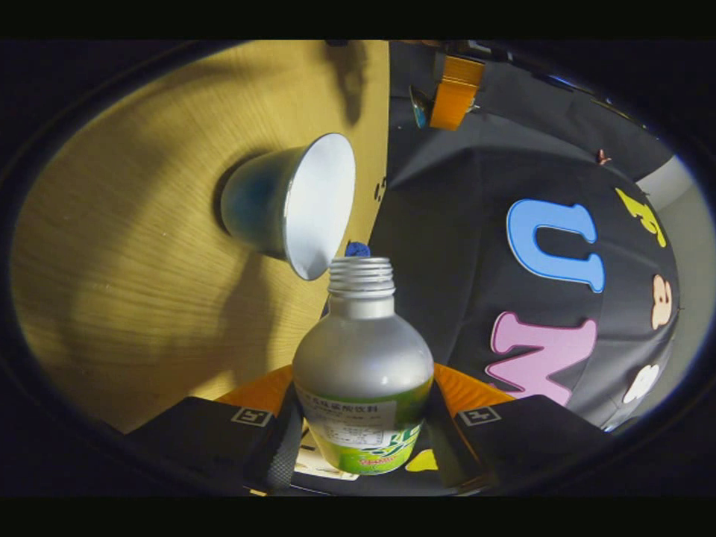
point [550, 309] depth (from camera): 415 mm
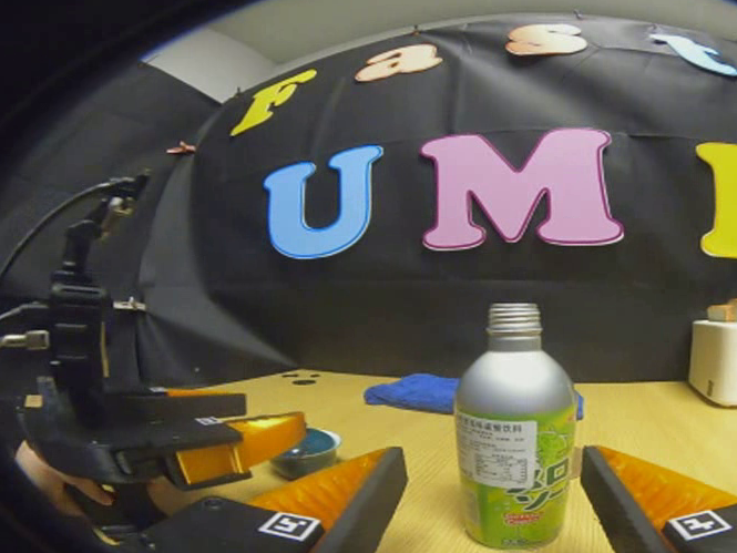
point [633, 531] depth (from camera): 51 mm
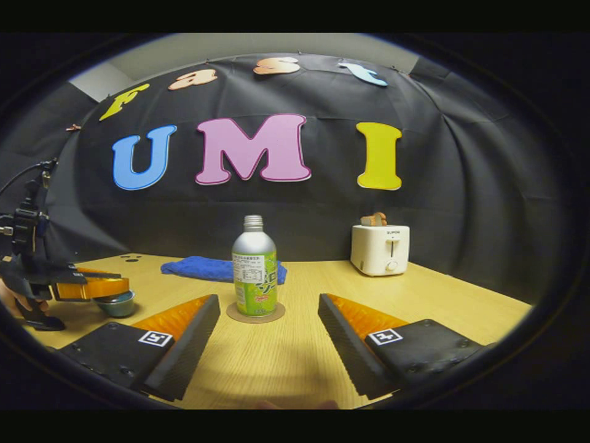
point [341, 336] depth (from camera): 96 mm
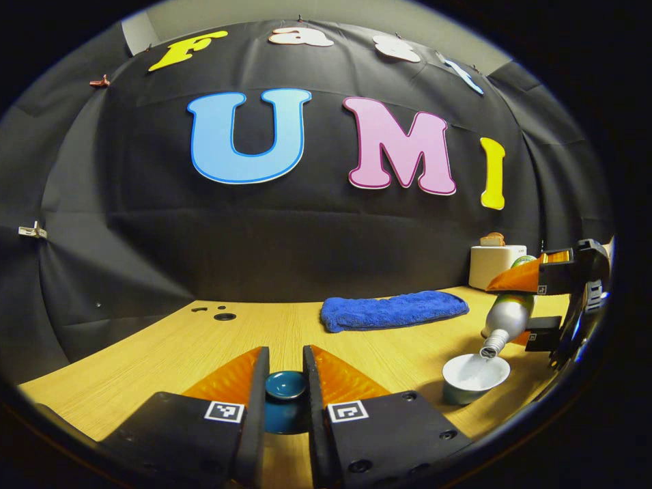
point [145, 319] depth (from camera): 431 mm
